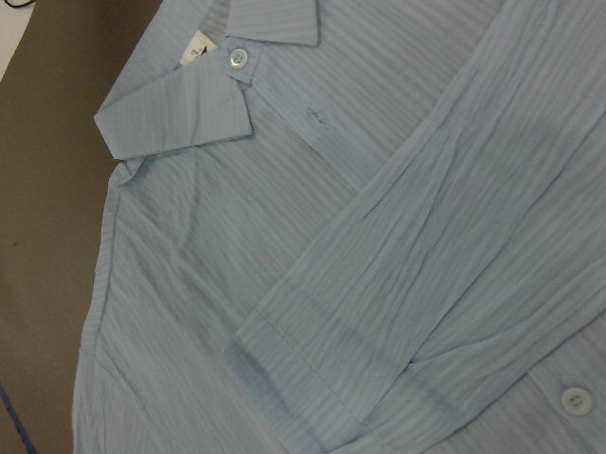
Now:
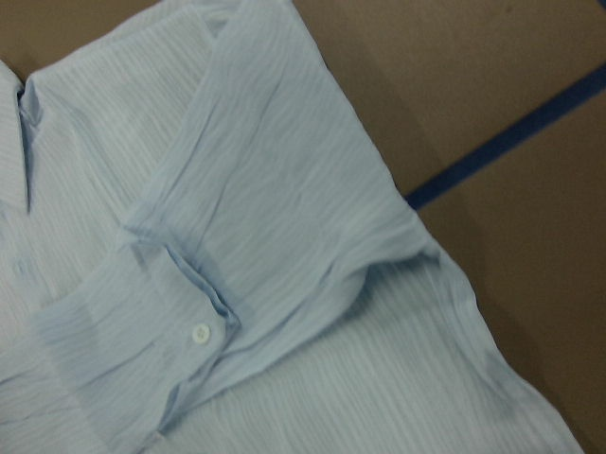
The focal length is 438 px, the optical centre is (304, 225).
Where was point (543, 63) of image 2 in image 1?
out of view
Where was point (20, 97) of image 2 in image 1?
out of view
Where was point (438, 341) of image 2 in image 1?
out of view
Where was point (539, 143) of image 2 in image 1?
out of view
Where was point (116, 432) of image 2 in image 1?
out of view
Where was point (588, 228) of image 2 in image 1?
out of view
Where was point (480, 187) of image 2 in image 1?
out of view
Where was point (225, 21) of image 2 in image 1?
out of view
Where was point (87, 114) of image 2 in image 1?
out of view
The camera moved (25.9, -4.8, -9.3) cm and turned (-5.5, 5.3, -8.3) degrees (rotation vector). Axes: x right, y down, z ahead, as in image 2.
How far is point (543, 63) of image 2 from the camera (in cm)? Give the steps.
Match in image 1: out of view, so can't triangulate
Depth ~ 18.8 cm
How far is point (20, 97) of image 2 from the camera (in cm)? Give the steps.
Match in image 1: out of view, so can't triangulate
Depth ~ 31.0 cm
